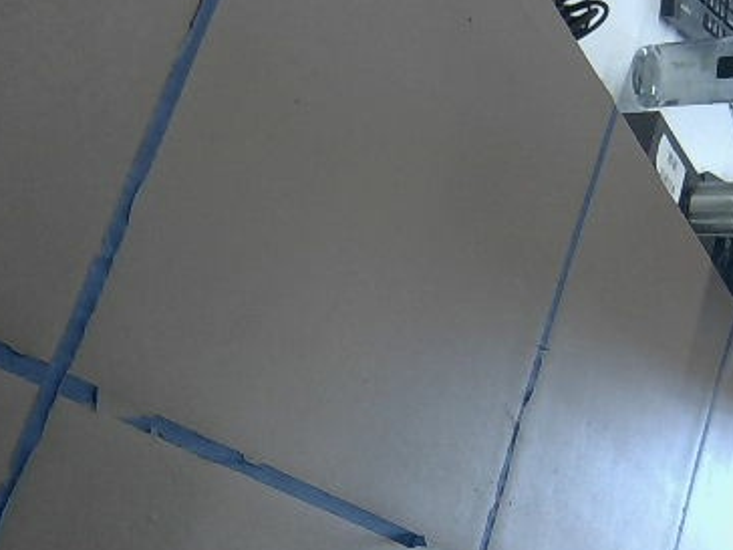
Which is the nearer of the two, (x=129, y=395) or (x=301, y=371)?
(x=129, y=395)

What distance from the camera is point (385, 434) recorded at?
0.576 m

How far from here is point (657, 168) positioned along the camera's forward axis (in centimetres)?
95.5

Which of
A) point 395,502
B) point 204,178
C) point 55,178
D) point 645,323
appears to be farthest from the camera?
point 645,323

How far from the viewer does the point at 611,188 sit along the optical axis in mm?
807

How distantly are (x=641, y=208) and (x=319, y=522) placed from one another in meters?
0.474

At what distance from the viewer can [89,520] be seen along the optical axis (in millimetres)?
405

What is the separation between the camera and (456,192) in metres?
0.622

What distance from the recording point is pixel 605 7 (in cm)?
83.7

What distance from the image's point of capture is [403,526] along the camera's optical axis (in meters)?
0.597

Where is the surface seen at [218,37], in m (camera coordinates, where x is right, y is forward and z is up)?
(-0.071, 0.455, 0.112)

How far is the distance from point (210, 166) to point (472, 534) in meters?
0.351

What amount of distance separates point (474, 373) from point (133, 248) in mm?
305

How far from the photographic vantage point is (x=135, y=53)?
0.418m

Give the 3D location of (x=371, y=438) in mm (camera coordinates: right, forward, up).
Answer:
(3, 565, -99)

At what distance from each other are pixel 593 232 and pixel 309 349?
0.354 metres

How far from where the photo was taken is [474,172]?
0.638 m

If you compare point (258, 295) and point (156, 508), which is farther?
point (258, 295)

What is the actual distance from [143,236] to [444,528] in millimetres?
324

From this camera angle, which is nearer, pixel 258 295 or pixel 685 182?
pixel 258 295

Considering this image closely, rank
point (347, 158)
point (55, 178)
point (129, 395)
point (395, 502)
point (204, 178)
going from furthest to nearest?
point (395, 502), point (347, 158), point (204, 178), point (129, 395), point (55, 178)

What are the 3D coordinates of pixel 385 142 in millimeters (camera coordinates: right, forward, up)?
(11, 561, 78)

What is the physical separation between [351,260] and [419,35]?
0.148 metres
